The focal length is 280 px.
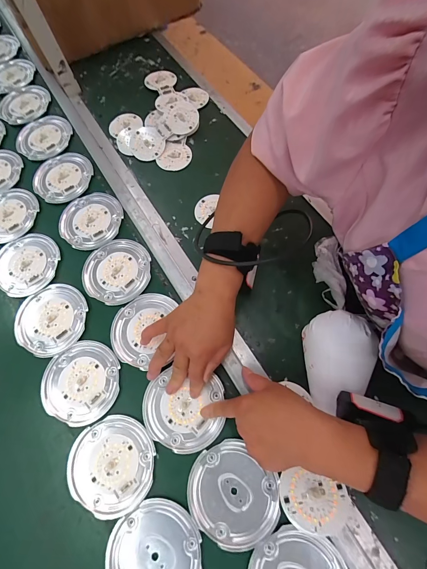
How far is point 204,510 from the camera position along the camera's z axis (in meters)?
0.325

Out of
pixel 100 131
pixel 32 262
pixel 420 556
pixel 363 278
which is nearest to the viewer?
pixel 363 278

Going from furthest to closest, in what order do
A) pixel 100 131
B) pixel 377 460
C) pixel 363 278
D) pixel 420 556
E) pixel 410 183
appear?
pixel 100 131, pixel 420 556, pixel 363 278, pixel 377 460, pixel 410 183

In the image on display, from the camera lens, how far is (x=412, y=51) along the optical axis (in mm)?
155

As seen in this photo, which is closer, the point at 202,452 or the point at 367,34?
the point at 367,34

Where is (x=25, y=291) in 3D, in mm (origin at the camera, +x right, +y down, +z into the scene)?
(-288, 11, 431)

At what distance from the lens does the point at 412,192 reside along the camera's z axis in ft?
0.648

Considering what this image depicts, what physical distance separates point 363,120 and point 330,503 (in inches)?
13.02

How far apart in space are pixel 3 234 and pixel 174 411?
0.401m

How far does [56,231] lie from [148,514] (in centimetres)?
42.3

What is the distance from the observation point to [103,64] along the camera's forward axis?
58.9 cm

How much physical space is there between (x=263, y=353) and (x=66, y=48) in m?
0.730

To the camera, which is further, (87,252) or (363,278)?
(87,252)

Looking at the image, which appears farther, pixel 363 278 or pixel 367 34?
pixel 363 278

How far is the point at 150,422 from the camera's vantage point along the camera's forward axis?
360mm

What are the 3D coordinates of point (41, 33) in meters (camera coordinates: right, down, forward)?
(-0.292, -0.427, 0.478)

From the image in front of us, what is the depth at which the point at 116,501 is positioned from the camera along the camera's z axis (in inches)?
13.06

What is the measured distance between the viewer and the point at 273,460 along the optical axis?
10.72 inches

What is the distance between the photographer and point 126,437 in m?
0.355

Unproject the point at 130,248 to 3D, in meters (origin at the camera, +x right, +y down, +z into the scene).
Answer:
(-0.133, -0.057, 0.447)

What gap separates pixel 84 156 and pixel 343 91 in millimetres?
475

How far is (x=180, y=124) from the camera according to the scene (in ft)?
1.663

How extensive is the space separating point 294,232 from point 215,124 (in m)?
0.267
